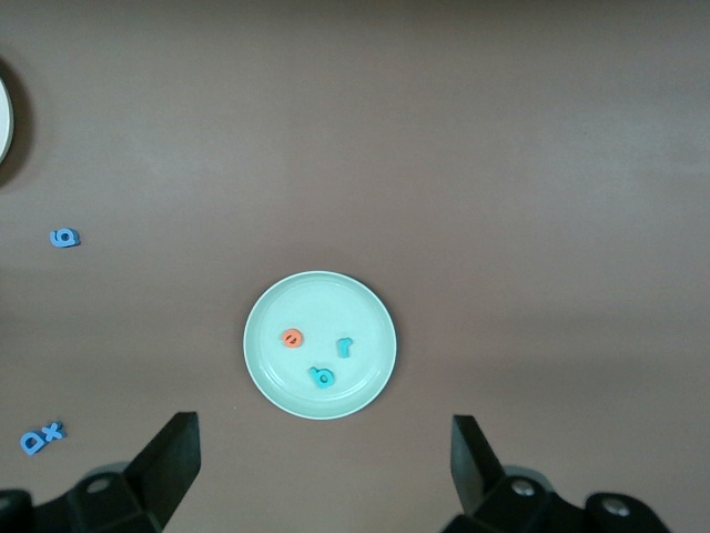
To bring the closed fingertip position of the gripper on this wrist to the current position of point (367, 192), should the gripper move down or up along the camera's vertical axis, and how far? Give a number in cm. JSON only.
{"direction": "up", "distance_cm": 15.7}

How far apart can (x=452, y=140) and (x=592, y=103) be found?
0.587ft

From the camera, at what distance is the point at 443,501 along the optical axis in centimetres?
59.4

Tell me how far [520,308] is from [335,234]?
261 millimetres

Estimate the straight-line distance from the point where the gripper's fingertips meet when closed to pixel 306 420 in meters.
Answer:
0.457

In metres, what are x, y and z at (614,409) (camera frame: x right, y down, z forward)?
(0.343, 0.189, 0.570)

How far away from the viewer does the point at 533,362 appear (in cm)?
56.8

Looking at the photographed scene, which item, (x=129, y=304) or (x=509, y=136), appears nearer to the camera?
(x=509, y=136)

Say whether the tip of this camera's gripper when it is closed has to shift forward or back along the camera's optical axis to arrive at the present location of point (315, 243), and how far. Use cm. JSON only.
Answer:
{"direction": "forward", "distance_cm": 40.0}

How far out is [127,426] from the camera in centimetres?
60.5

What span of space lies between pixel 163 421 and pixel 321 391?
0.231 metres

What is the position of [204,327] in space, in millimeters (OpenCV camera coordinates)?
(-208, 80, 583)

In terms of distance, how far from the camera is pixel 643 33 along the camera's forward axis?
1.700 feet

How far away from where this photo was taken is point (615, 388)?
567 mm

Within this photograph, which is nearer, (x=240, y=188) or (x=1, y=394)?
(x=240, y=188)

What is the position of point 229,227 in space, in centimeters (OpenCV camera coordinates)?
(-17.0, -5.4, 56.6)

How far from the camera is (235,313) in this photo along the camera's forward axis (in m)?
0.579

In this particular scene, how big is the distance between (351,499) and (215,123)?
0.542 m

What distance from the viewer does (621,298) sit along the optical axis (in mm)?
554

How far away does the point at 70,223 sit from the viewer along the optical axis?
0.575 metres

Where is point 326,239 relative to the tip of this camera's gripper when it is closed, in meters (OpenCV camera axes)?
(-0.030, -0.098, 0.398)

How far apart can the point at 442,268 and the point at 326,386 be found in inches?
8.65

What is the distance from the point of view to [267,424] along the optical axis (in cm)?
59.5

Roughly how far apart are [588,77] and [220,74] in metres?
0.461

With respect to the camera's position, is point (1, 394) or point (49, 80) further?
point (1, 394)
